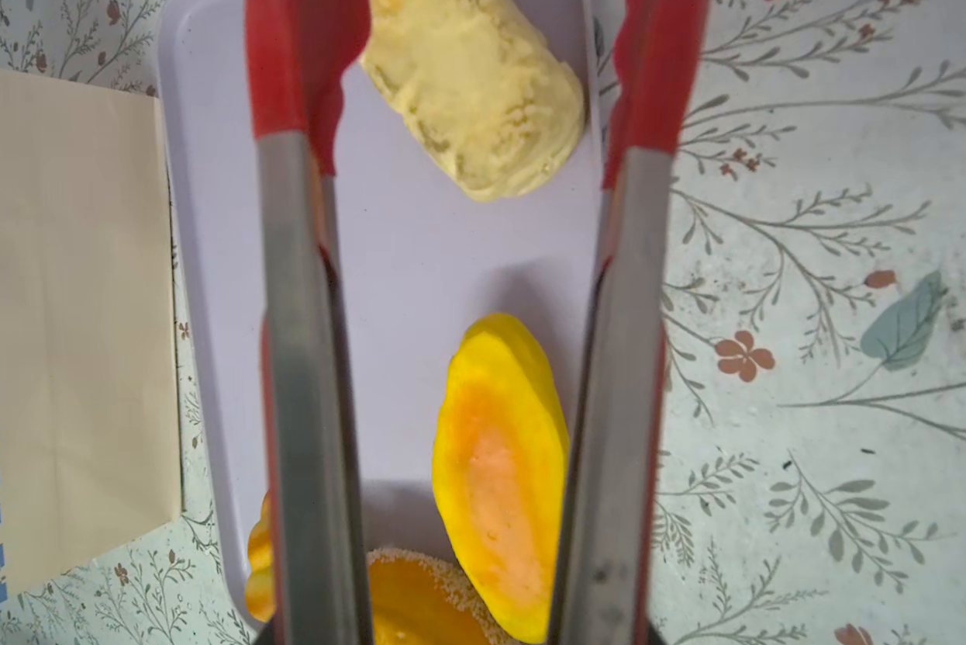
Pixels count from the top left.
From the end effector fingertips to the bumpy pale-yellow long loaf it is 0.157 meters.
